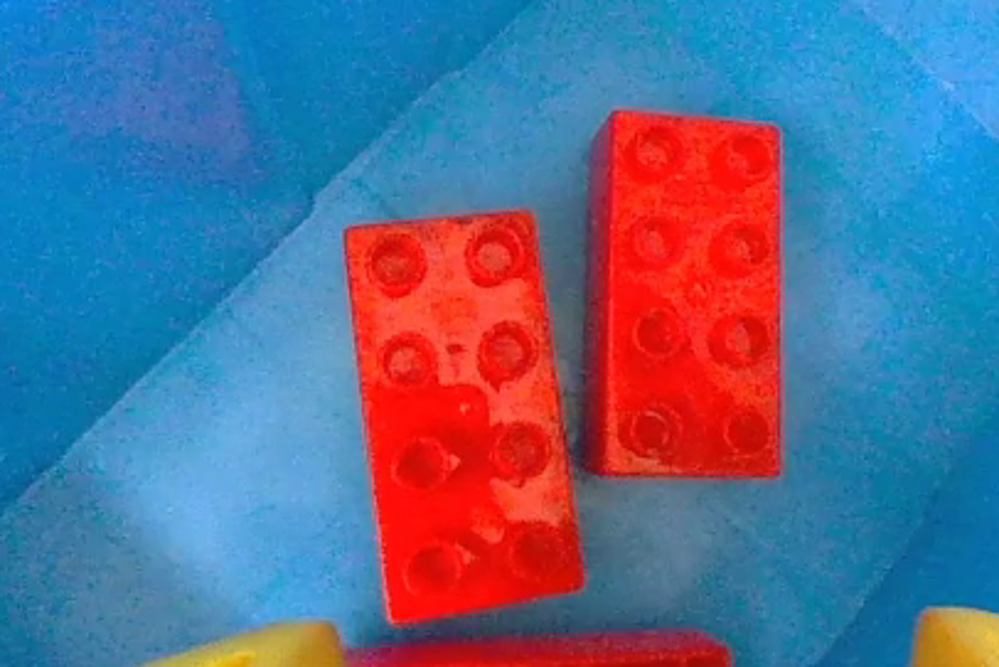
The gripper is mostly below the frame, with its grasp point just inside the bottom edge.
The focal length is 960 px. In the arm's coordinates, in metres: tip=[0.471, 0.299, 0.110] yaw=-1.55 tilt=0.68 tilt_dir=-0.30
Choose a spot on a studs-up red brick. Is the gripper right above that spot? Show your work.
Studs-up red brick: at (473, 493)
Going straight down, the gripper lands at: (534, 598)
Error right in the picture ~ -0.010 m
Error up in the picture ~ 0.016 m
Picture right, in the arm's axes = (cos(yaw), sin(yaw)) = (cos(-1.55), sin(-1.55)) = (0.021, -1.000)
Picture up, in the arm's axes = (-sin(yaw), cos(yaw)) = (1.000, 0.021)
Move = error right * picture right + error up * picture up = -0.010 * (0.021, -1.000) + 0.016 * (1.000, 0.021) = (0.016, 0.010) m
Goal = tip + move = (0.471, 0.299) + (0.016, 0.010) = (0.487, 0.309) m
Length of the move = sqrt(0.016**2 + 0.010**2) = 0.019 m
Lined up (within 0.02 m)? 0.019 < 0.02, so yes
